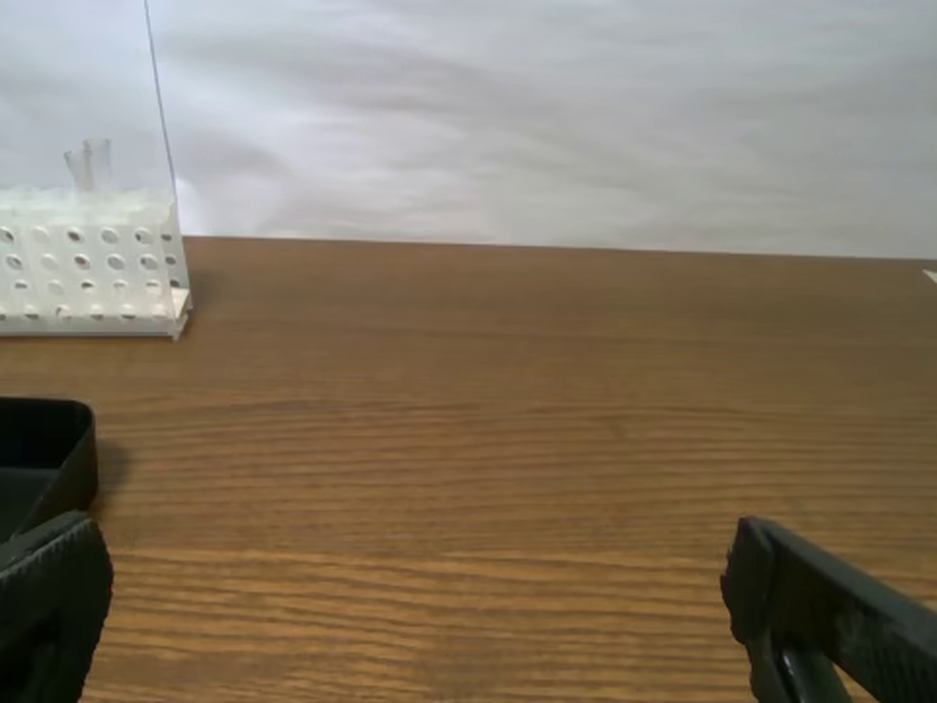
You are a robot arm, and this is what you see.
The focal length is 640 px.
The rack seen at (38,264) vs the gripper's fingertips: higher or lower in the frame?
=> higher
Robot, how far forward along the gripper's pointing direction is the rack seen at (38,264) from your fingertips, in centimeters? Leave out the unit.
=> 33.2
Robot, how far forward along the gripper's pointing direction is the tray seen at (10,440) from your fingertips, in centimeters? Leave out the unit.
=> 19.6
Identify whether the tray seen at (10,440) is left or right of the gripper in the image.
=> left
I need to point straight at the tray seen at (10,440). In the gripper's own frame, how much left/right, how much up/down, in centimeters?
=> 21.6 left, 12.2 down
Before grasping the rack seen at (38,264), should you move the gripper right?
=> nope
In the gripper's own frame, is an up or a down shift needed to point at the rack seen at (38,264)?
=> down
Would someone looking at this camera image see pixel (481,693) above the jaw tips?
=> nope
